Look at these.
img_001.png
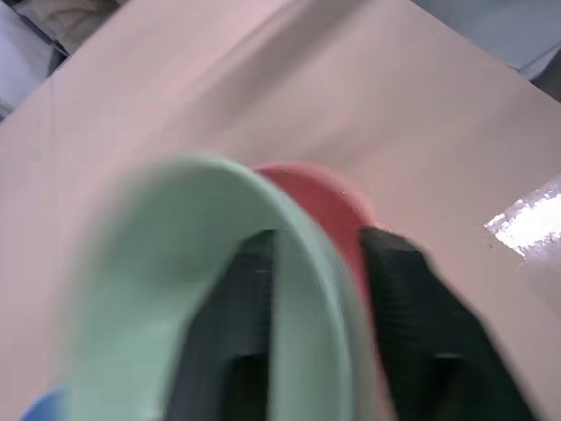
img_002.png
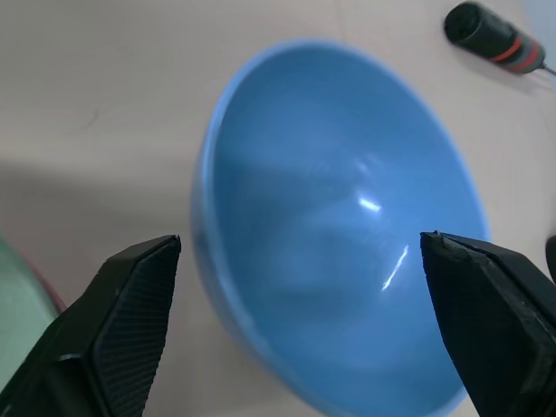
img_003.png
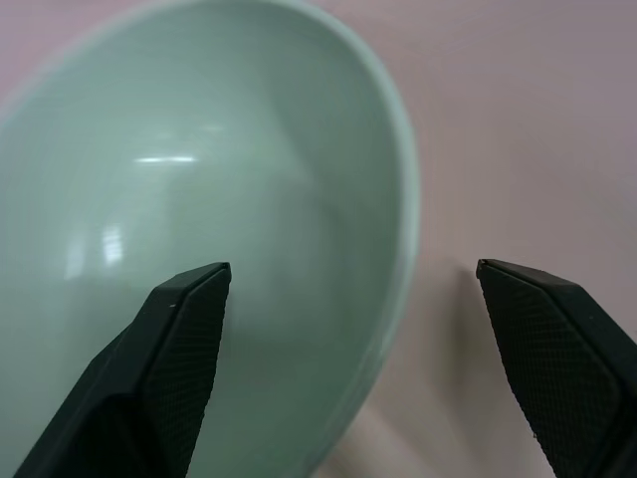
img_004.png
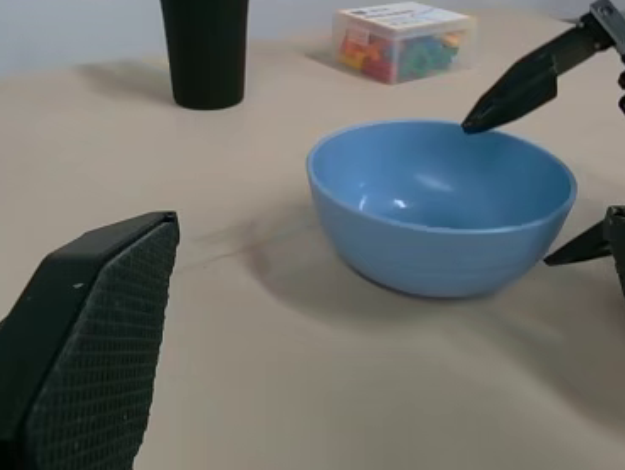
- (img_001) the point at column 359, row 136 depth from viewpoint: 255 mm
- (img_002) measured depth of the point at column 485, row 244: 82 mm
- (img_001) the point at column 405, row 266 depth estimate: 76 mm
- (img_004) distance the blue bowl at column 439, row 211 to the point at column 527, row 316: 90 mm
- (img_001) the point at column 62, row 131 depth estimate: 505 mm
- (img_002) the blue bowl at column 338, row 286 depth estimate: 168 mm
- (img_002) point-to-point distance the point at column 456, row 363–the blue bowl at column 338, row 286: 87 mm
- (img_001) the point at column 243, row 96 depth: 335 mm
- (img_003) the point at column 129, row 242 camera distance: 146 mm
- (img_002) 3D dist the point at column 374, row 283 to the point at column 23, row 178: 156 mm
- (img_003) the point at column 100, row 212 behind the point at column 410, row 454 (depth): 51 mm
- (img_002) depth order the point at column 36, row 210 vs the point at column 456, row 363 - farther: the point at column 36, row 210
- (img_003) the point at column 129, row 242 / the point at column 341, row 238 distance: 83 mm
